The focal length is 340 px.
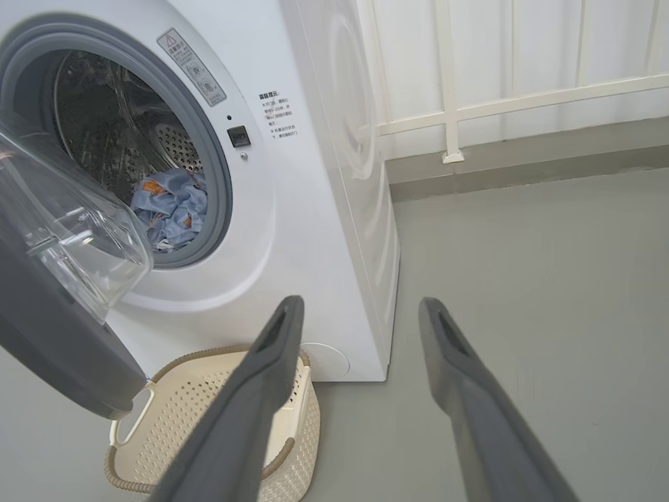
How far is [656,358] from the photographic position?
18.23 inches

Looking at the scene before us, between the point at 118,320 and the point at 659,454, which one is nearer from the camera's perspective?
the point at 659,454

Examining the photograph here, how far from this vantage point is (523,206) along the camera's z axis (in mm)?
915

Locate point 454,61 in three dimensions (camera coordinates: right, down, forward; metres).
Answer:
(0.357, -0.565, 0.978)

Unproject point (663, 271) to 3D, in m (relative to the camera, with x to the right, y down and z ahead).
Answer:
(0.624, 0.039, 0.591)

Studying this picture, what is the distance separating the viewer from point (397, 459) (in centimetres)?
46.2

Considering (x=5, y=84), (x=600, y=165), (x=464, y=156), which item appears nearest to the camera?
(x=5, y=84)

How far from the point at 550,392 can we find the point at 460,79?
0.908m

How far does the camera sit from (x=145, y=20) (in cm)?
33.2

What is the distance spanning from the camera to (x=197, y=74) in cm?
35.2

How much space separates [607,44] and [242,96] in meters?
1.103

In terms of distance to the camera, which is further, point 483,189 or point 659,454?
point 483,189

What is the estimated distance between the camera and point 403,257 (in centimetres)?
85.7

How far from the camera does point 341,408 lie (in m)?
0.556

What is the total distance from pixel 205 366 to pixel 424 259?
536mm

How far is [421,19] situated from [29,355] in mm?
1106

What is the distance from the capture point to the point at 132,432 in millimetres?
499

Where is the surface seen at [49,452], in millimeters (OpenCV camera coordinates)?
(-551, 390, 649)

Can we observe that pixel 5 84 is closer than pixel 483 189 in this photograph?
Yes

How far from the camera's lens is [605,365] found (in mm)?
480

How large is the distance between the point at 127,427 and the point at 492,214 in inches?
36.51

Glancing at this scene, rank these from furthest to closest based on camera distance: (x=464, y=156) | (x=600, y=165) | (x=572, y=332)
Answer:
1. (x=464, y=156)
2. (x=600, y=165)
3. (x=572, y=332)

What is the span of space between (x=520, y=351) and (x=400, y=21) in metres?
0.922
